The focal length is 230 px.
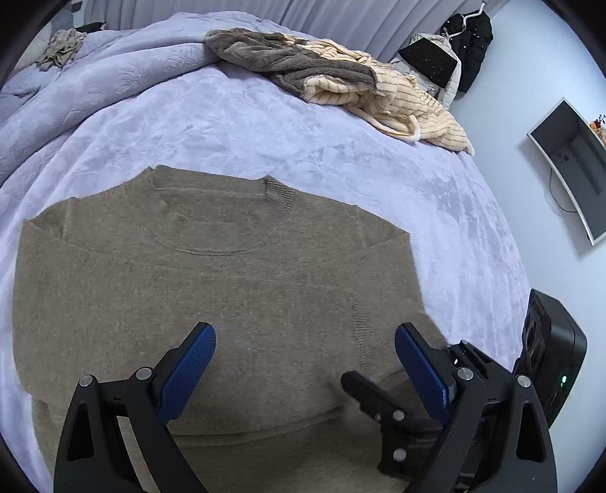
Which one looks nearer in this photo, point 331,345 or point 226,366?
point 226,366

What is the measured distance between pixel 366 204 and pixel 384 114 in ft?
1.011

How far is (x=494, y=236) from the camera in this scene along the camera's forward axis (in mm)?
419

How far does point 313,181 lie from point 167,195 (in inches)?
6.67

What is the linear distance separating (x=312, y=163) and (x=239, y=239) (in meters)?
0.148

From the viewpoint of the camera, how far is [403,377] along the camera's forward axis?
0.623 ft

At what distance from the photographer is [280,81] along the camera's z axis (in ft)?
1.172

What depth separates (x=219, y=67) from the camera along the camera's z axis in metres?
0.366

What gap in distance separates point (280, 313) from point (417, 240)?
0.729ft

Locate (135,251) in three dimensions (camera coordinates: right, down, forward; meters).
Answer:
(-0.148, -0.007, 0.165)

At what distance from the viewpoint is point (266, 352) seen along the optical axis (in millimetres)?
172

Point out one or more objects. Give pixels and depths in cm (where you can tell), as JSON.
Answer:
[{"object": "olive-brown knitted sweater", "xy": [227, 273], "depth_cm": 19.4}, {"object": "bed", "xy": [265, 133], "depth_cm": 28.7}, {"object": "monitor", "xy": [572, 159]}]

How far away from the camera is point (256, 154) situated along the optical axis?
26.3cm

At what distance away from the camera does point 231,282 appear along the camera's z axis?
0.192 metres

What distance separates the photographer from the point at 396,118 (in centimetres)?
45.6

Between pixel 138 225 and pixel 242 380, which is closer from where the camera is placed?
pixel 242 380

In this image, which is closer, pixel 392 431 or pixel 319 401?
pixel 392 431

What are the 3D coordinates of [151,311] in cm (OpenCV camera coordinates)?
(-12.2, 4.1, 15.4)
